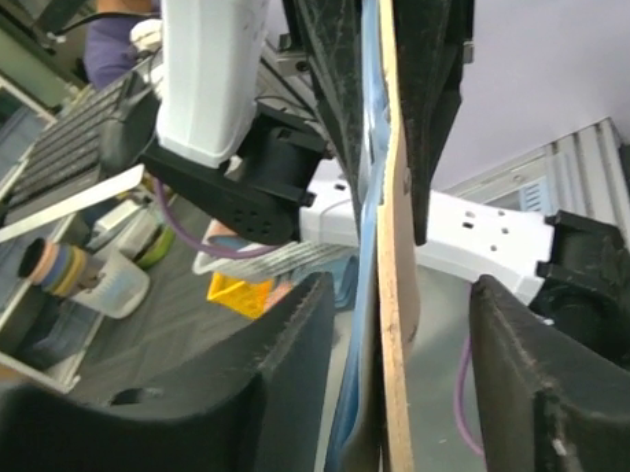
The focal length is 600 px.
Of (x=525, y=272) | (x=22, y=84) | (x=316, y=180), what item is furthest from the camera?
(x=22, y=84)

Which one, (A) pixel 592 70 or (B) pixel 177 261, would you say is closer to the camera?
(A) pixel 592 70

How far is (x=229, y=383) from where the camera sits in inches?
3.17

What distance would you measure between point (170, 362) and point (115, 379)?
47.7 cm

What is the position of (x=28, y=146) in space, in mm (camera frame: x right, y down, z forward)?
(-1777, -573, 4031)

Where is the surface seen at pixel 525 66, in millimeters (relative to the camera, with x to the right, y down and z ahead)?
(249, -202, 670)

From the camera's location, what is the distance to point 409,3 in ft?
0.579

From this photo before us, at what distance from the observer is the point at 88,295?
3.502 meters

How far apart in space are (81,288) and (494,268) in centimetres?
338.8

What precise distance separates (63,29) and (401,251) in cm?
70.1

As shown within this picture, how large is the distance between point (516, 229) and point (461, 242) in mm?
46

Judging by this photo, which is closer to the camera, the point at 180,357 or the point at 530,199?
the point at 530,199

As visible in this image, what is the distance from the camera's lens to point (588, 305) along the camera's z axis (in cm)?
42.4

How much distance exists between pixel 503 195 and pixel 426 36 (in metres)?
0.606

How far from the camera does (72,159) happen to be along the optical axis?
735 millimetres

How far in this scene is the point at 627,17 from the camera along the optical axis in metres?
0.593

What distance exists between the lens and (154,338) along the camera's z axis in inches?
127.56

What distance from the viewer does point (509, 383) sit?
3.16 inches

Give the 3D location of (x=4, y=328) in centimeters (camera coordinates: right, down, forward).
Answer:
(-166.1, 49.9, 354.6)

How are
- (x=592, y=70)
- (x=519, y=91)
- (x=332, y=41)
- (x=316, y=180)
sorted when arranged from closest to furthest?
(x=332, y=41)
(x=316, y=180)
(x=592, y=70)
(x=519, y=91)

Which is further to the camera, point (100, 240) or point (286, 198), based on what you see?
point (100, 240)

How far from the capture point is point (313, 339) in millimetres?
113

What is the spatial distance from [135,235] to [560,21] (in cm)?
343.2
